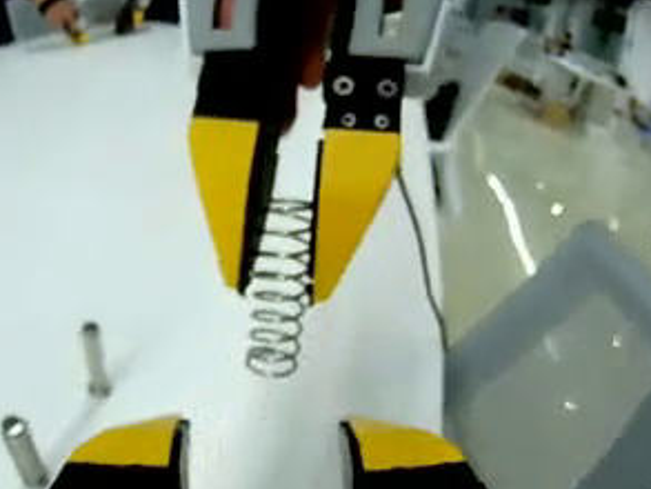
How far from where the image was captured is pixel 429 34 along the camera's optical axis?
0.394ft

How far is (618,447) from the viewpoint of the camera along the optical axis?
0.735 ft

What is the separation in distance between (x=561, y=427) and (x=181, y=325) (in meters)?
0.282

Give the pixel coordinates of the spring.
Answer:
(281,292)

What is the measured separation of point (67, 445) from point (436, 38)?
276 mm

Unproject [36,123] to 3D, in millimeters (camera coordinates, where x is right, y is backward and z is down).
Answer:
(-438, -606, -180)

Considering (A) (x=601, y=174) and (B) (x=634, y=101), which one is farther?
(B) (x=634, y=101)

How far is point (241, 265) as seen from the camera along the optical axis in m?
0.124

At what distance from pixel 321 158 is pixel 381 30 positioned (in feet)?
0.136

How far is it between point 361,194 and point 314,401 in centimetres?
22.6

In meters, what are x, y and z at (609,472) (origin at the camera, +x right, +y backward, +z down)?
(0.174, -0.221, 0.138)

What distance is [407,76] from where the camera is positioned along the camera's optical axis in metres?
0.124

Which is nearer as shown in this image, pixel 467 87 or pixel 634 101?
pixel 467 87

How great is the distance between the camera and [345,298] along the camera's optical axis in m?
0.412

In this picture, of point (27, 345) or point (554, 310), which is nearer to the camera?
point (27, 345)

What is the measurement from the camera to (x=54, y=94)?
72.6cm

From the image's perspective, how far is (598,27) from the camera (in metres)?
4.944

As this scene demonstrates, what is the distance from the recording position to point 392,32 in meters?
0.123
